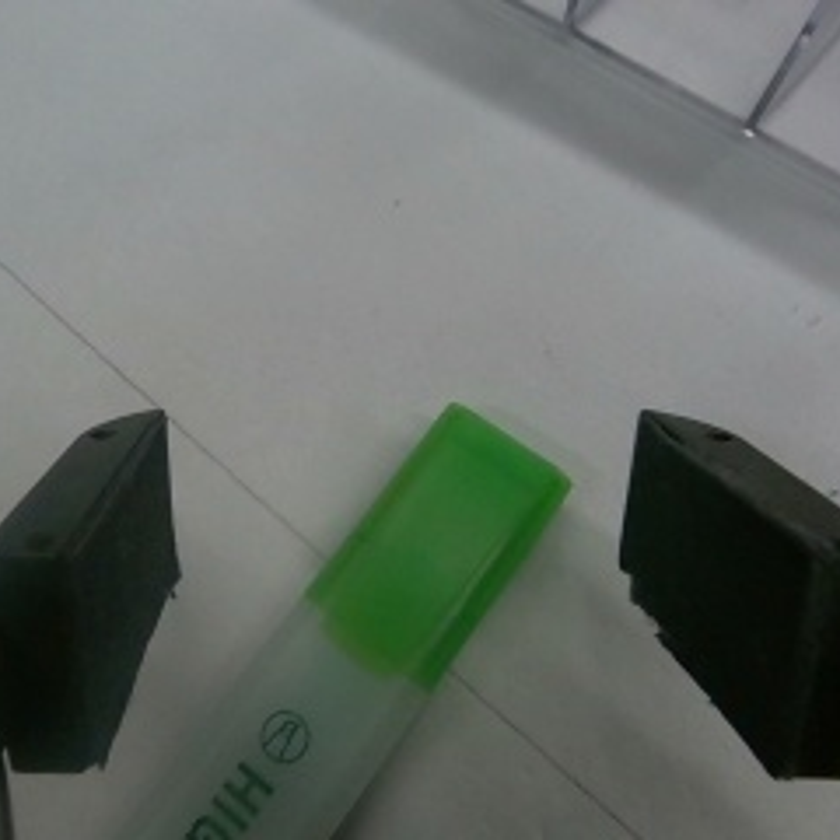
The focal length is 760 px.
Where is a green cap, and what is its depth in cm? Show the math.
Position in the image: (407, 586)
Endpoints: (358, 655), (513, 439)
Size in pixels = √((513 − 358)² + (655 − 439)²) = 266 px
True size ≈ 4.0 cm
Distance from the camera = focal length × true size / size in pixels = 760 × 4.0 / 266 = 11.4 cm
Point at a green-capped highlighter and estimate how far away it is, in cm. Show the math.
Position in the image: (320, 708)
Endpoints: (291, 615), (418, 713)
Size in pixels = √((418 − 291)² + (713 − 615)²) = 160 px
True size ≈ 2.3 cm
Distance from the camera = focal length × true size / size in pixels = 760 × 2.3 / 160 = 10.9 cm
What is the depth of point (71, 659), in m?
0.068
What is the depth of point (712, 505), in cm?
8.0
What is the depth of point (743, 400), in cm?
12.9
